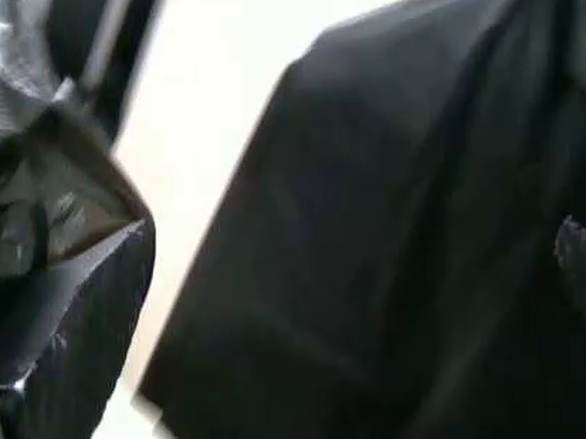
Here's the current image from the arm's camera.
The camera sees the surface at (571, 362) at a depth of 9.4 inches.
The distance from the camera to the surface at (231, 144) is 20.6 inches.
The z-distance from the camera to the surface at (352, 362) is 11.0 inches.
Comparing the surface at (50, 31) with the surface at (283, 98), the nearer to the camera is the surface at (283, 98).
